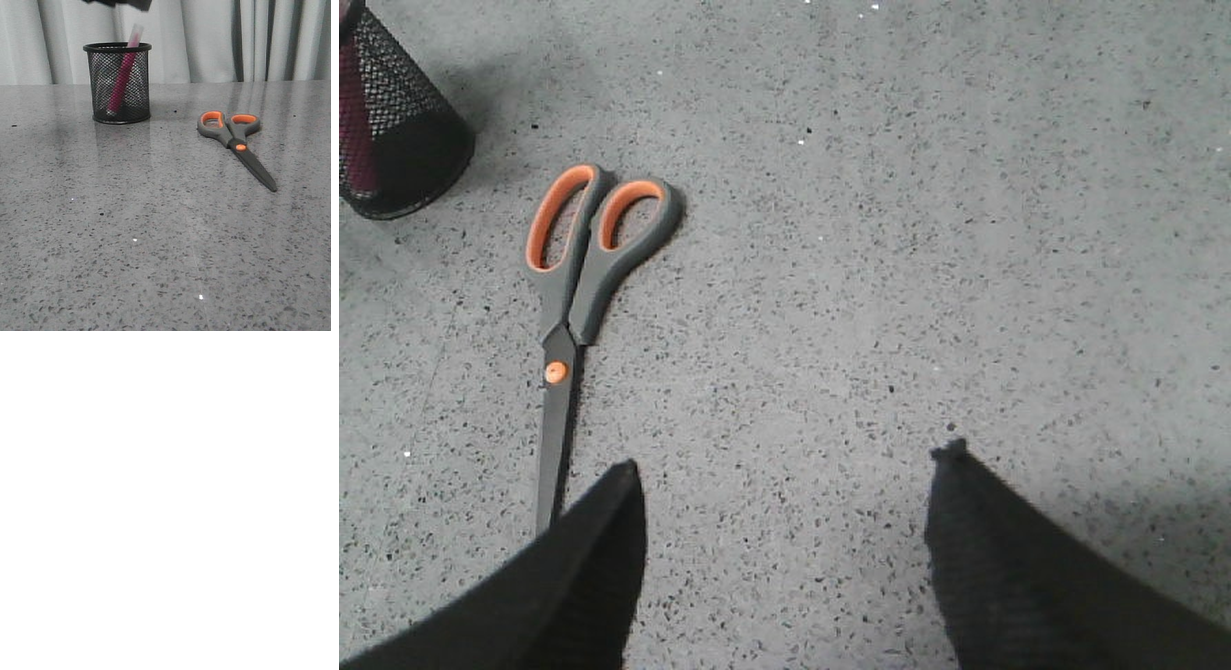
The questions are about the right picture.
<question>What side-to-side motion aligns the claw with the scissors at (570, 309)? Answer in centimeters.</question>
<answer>10.2 centimeters left</answer>
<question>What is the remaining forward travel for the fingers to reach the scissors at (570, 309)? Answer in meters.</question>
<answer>approximately 0.207 meters</answer>
